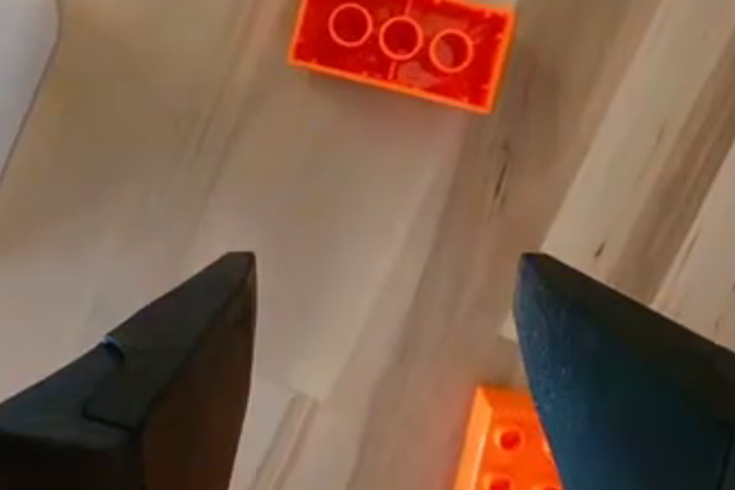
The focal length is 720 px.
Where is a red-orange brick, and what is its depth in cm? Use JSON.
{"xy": [402, 40], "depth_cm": 22.3}
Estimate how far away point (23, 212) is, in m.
0.245
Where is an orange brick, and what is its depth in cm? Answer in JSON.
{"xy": [517, 457], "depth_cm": 22.9}
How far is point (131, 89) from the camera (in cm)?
24.2
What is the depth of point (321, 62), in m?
0.221
